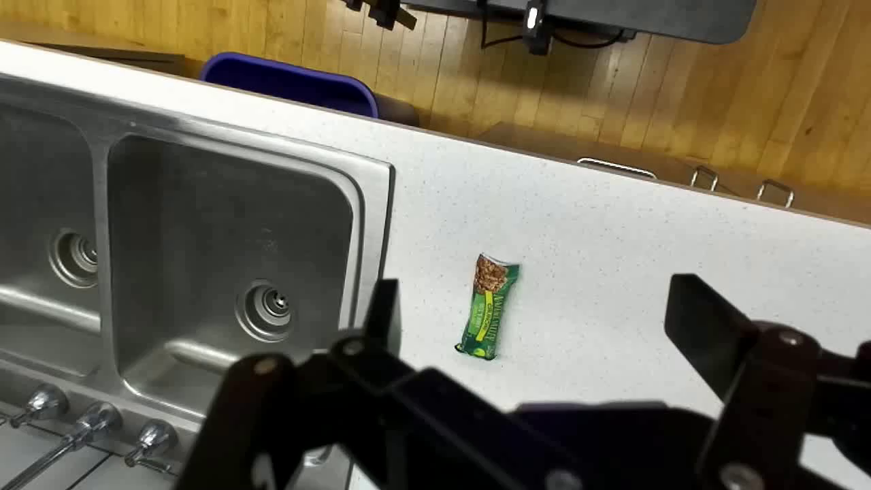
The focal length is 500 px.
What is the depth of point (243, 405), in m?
0.094
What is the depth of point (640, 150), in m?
1.328
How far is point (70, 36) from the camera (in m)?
1.428
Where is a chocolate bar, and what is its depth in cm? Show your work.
Pixel: (487, 309)
Endpoints: (473, 356), (499, 261)
Span in pixels = √((499 − 473)² + (356 − 261)²) = 98 px
True span ≈ 12.4 cm
Distance = focal length × true span / span in pixels = 500 × 12.4 / 98 = 63.3 cm
